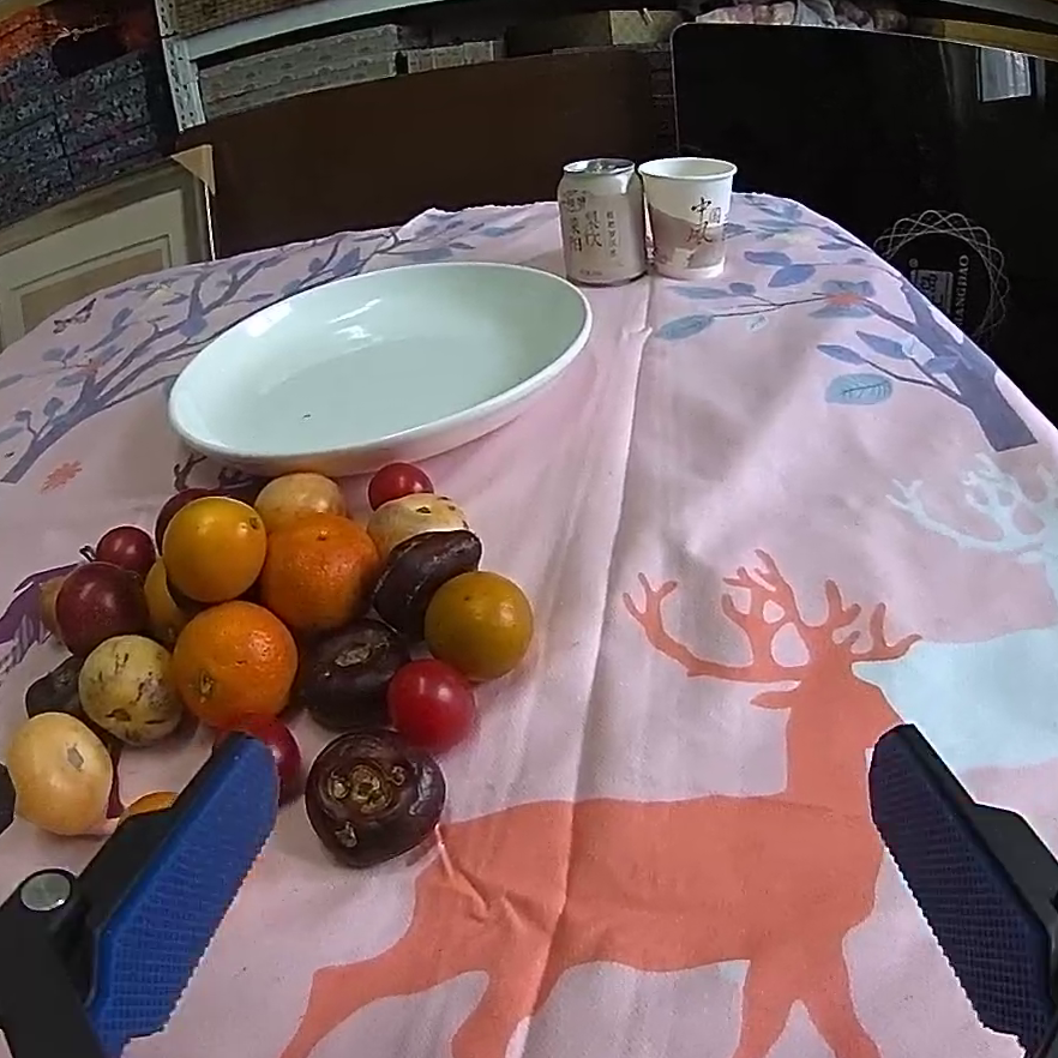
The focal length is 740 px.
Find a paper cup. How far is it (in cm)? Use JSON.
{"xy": [689, 193], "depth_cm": 48.8}
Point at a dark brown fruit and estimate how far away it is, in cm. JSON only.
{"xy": [376, 795], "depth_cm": 20.0}
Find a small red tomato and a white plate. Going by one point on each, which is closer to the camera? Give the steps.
Small red tomato: pixel (428, 697), depth ~ 22.1 cm
White plate: pixel (362, 372), depth ~ 44.7 cm
Compare the depths: 22.1 < 44.7
Answer: small red tomato
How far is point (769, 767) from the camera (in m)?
0.216
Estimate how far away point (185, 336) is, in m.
0.560
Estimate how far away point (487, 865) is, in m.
0.198
